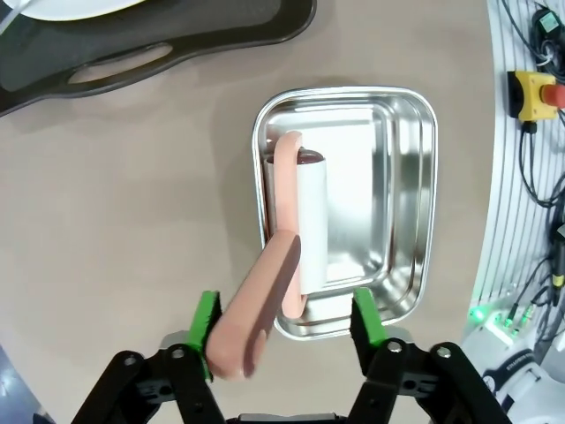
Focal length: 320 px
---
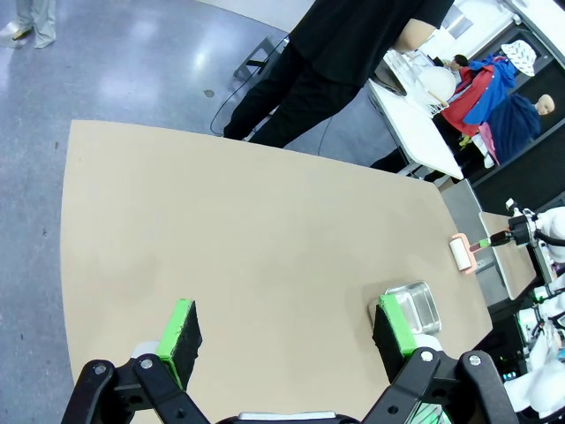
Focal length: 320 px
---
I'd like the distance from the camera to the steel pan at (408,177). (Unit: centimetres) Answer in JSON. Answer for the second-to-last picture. {"value_cm": 24.3}
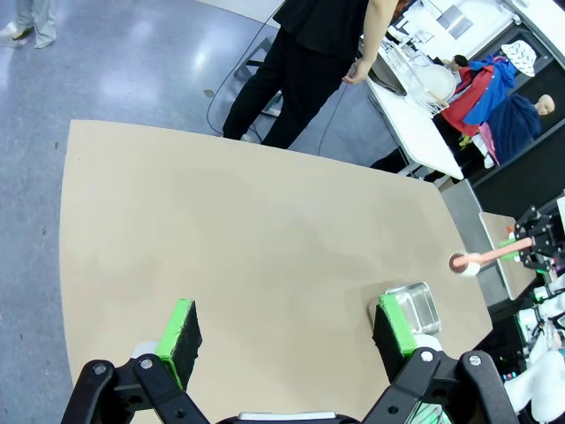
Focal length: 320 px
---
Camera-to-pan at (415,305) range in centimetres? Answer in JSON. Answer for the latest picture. {"value_cm": 66.7}
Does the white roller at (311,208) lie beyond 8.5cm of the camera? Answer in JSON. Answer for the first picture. {"value": true}
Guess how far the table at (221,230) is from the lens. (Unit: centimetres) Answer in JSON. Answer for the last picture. {"value_cm": 49.9}
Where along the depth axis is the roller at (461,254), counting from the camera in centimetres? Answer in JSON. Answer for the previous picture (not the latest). {"value_cm": 93.0}
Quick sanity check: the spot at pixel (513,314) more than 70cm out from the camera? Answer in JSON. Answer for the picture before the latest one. {"value": true}
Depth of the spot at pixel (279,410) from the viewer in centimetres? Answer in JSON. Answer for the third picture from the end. {"value_cm": 35.1}
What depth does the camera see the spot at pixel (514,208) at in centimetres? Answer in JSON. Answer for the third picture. {"value_cm": 385.4}
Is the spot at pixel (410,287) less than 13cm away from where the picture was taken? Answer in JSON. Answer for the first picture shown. {"value": false}
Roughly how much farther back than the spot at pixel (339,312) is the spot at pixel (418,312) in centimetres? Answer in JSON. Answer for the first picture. {"value_cm": 6.1}
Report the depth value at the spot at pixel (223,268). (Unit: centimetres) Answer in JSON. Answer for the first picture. {"value_cm": 27.2}
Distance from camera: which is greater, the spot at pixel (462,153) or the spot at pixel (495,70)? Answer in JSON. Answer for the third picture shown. {"value": "spot at pixel (462,153)"}
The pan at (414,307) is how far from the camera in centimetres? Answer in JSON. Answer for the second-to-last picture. {"value_cm": 66.9}
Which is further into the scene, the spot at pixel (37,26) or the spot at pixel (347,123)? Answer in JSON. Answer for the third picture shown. {"value": "spot at pixel (347,123)"}
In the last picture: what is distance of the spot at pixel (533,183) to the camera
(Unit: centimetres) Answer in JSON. {"value_cm": 354.1}
